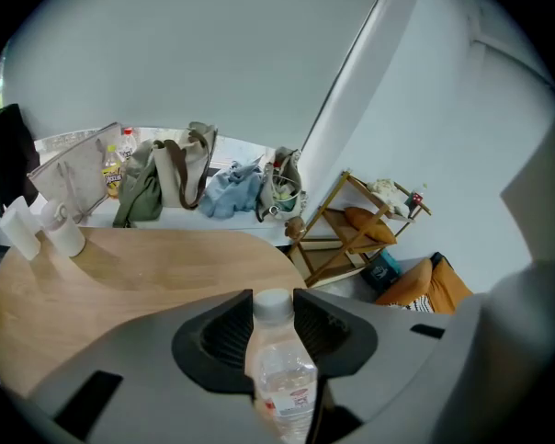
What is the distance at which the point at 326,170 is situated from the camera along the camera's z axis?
0.587 metres

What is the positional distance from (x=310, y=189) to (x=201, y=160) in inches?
19.73

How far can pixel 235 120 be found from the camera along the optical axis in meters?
0.466

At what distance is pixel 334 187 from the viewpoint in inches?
25.59

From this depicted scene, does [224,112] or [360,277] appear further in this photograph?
[360,277]

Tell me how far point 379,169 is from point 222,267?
93.2 centimetres

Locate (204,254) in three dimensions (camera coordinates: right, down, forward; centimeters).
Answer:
(-17.6, 7.8, 30.4)

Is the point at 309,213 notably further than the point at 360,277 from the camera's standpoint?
No

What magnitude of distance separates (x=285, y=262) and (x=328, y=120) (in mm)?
660

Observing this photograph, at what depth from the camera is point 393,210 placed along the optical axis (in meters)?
0.497

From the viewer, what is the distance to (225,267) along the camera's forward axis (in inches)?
11.99

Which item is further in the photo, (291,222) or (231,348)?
(291,222)

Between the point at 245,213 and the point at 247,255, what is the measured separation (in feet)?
0.839

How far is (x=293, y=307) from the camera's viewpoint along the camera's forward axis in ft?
0.321

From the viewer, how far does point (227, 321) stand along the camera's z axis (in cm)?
6.2

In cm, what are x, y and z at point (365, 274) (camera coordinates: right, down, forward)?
(81.9, 48.3, 113.2)

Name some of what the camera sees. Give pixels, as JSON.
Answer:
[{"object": "clear plastic bottle", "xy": [287, 381]}]

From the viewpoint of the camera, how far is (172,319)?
0.047 m
